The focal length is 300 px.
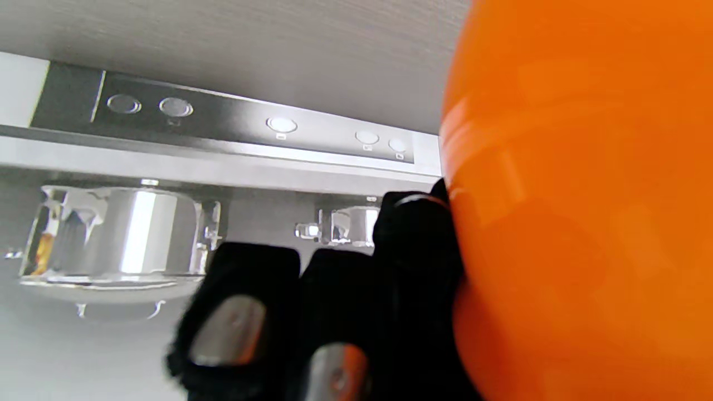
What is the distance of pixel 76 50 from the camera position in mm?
237

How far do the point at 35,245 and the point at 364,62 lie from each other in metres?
0.297

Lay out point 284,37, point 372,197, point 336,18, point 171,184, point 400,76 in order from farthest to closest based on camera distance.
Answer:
1. point 372,197
2. point 171,184
3. point 400,76
4. point 284,37
5. point 336,18

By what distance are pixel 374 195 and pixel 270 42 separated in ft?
0.642

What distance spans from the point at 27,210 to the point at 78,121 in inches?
3.27

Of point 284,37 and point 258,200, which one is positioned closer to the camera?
point 284,37

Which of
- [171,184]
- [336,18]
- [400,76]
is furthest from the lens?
[171,184]

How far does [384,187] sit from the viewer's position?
0.362 metres

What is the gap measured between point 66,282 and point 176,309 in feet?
0.280

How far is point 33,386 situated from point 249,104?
0.954ft

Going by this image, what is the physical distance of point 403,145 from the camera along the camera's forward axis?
390 mm

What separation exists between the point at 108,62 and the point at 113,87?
0.102ft

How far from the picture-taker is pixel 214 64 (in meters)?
0.245

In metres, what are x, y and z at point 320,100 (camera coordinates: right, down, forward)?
(-0.044, -0.099, 0.309)

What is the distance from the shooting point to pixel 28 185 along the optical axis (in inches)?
9.57

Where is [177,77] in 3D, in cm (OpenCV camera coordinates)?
(-17.1, -11.1, 27.7)

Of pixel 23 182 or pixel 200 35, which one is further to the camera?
pixel 23 182

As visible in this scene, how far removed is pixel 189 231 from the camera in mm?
279

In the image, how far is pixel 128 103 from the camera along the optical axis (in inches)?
11.06

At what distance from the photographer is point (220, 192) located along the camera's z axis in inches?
11.73

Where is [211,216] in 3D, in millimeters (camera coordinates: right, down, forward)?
(-145, 18, 290)

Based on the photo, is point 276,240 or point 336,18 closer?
point 336,18

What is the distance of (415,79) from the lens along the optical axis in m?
0.244
